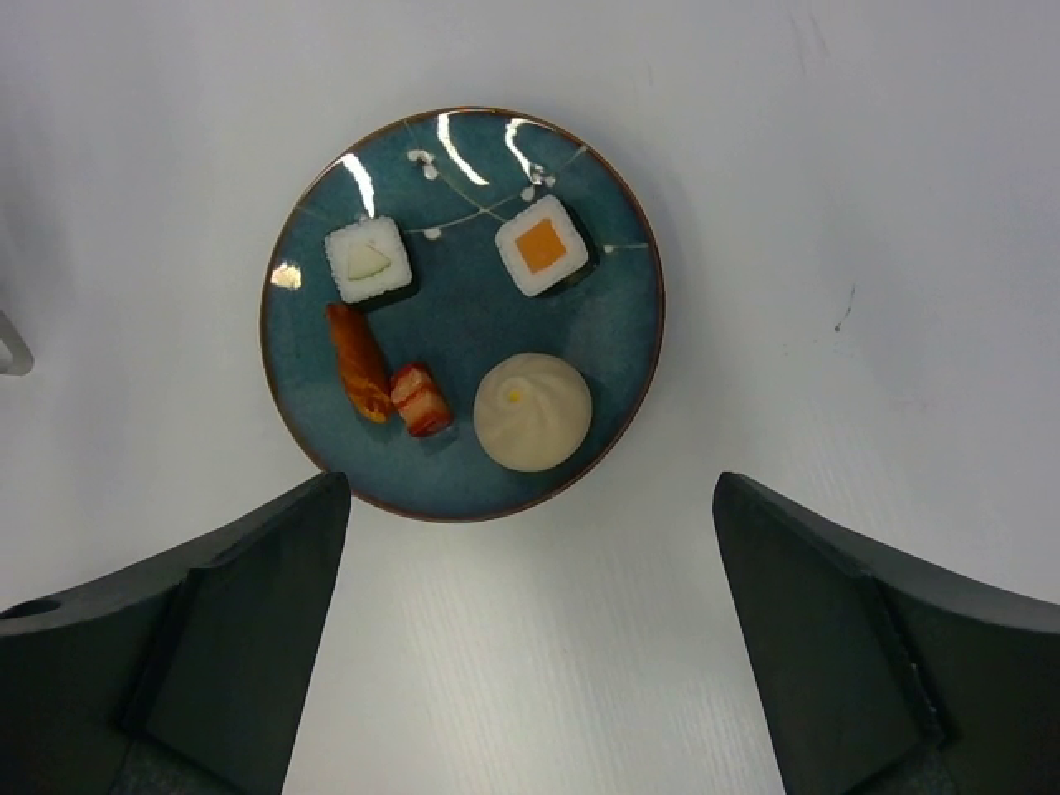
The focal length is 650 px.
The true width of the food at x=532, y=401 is 5.5 cm.
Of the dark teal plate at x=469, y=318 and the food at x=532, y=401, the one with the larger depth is the dark teal plate.
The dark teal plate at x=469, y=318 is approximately 21.4 cm in width.
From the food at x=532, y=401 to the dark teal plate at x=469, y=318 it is 7.6 cm.
